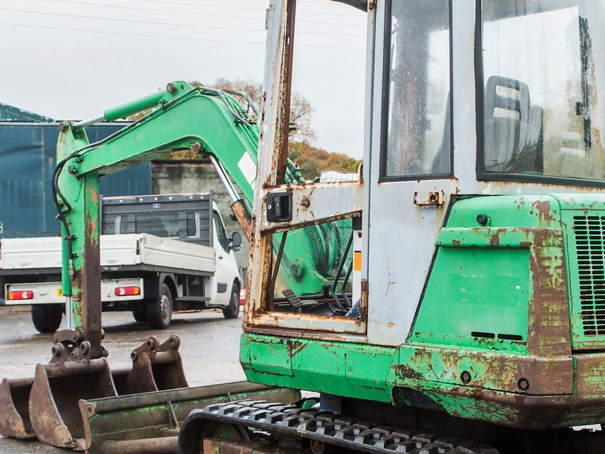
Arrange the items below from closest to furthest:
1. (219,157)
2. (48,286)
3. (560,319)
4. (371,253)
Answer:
(560,319) → (371,253) → (219,157) → (48,286)

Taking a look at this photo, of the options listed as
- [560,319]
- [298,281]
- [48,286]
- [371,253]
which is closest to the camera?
[560,319]

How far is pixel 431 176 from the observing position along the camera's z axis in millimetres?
4214

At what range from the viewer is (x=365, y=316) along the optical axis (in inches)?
173

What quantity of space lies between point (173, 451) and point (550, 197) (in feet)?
12.2

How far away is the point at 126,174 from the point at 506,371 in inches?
1040

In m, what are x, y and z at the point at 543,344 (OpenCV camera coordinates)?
(1.02, 0.50, 3.70)

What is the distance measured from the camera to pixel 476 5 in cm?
416

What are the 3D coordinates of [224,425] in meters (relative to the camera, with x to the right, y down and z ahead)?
(-0.48, 1.23, 5.50)

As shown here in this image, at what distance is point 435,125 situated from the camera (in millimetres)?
4254

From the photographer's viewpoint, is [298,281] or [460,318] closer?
[460,318]

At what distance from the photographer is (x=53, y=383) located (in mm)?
7603

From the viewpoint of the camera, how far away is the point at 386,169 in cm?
437

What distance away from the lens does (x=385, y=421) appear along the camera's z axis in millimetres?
4854

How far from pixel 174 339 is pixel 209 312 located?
1512 cm

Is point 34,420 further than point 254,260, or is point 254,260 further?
point 34,420

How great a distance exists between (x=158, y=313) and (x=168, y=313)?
1.42 feet

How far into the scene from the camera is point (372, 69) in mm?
4498

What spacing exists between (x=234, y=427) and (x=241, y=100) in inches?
99.7

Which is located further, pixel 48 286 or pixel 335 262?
pixel 48 286

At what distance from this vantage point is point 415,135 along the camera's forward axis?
4.32 meters

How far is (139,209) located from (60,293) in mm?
3399

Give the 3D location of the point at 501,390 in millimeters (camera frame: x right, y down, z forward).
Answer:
(860, 704, 3768)
